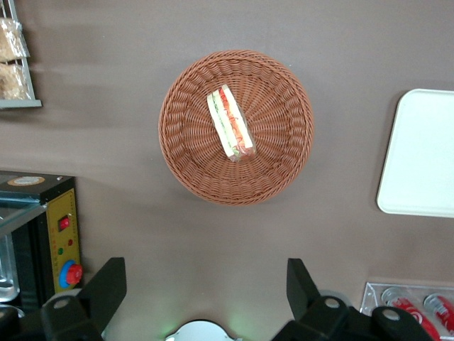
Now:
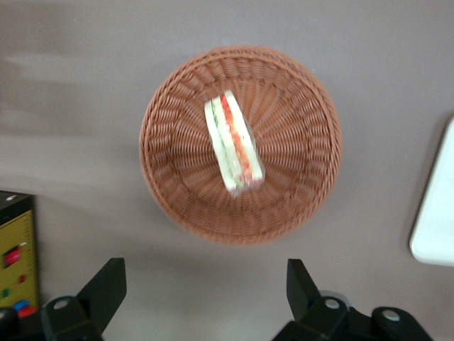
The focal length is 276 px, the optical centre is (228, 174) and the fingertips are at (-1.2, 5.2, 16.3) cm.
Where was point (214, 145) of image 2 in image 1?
[216, 126]
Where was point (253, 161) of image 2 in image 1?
[245, 135]
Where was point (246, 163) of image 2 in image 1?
[240, 137]
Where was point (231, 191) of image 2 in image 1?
[230, 158]
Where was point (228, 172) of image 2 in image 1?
[228, 144]
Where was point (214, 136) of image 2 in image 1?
[216, 119]
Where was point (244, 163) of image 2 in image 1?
[239, 137]
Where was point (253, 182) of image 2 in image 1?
[246, 149]
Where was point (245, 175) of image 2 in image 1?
[239, 146]
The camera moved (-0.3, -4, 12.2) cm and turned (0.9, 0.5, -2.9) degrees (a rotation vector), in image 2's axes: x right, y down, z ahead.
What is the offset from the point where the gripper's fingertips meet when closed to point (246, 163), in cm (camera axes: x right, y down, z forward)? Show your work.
Same point in image 1: (240, 137)
Lens distortion: small
With the camera's turn undone = (240, 137) rotated by (-0.9, -0.5, 2.9) degrees = (239, 142)
Parallax in y = 142 − 163 = -21 px
Pixels from centre = 142 − 174 = -32 px
Depth = (focal length × move down − pixels from centre × move ahead) ÷ parallax = (276 × (-4) − (-32) × 12.2) ÷ (-21) = (-1104 − (-390.4)) ÷ (-21) = -713.6 ÷ (-21) = 34.0 cm
Right of the camera = (x − centre x) × depth ÷ focal length = (246 − 228) × 34.0 ÷ 276 = 2.2 cm
Down from the camera = (y − centre y) × depth ÷ focal length = (163 − 174) × 34.0 ÷ 276 = -1.4 cm
From the fingertips = (right, down, depth) − fingertips = (2.2, -1.4, 34.0) − (-1.2, 5.2, 16.3) = (3.4, -6.6, 17.7) cm
Between the fingers? no
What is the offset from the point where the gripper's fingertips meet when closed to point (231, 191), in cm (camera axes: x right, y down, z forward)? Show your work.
Same point in image 1: (230, 158)
Lens distortion: small
With the camera's turn undone = (230, 158) rotated by (-0.9, -0.5, 2.9) degrees = (228, 162)
Parallax in y = 162 − 191 = -29 px
Pixels from centre = 162 − 174 = -12 px
Depth = (focal length × move down − pixels from centre × move ahead) ÷ parallax = (276 × (-4) − (-12) × 12.2) ÷ (-29) = (-1104 − (-146.4)) ÷ (-29) = -957.6 ÷ (-29) = 33.0 cm
Right of the camera = (x − centre x) × depth ÷ focal length = (231 − 228) × 33.0 ÷ 276 = 0.4 cm
Down from the camera = (y − centre y) × depth ÷ focal length = (191 − 174) × 33.0 ÷ 276 = 2.0 cm
From the fingertips = (right, down, depth) − fingertips = (0.4, 2.0, 33.0) − (-1.2, 5.2, 16.3) = (1.6, -3.2, 16.7) cm
Between the fingers? no
